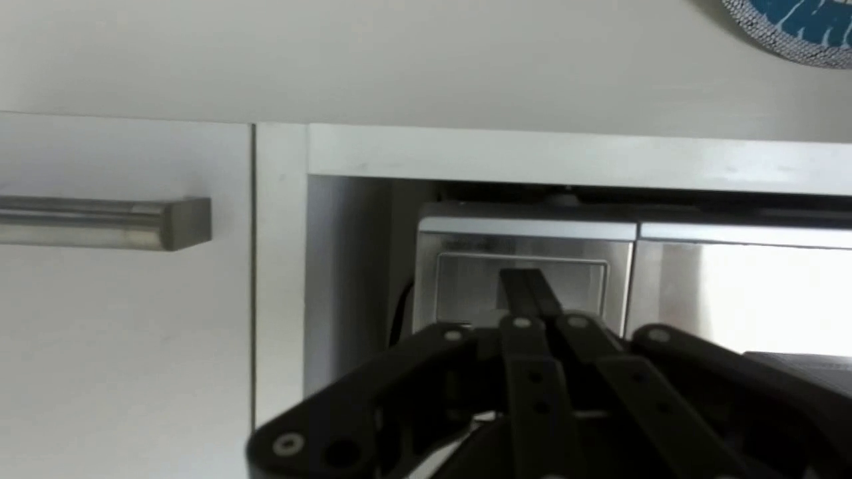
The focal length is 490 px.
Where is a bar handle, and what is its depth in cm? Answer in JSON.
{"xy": [180, 225], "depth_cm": 16.1}
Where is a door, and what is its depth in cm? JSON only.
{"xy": [738, 293], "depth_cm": 19.3}
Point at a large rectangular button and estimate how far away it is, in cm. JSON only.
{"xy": [466, 282], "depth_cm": 19.3}
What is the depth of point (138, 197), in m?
0.182
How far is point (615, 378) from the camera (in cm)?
9.7
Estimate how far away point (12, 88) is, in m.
0.526
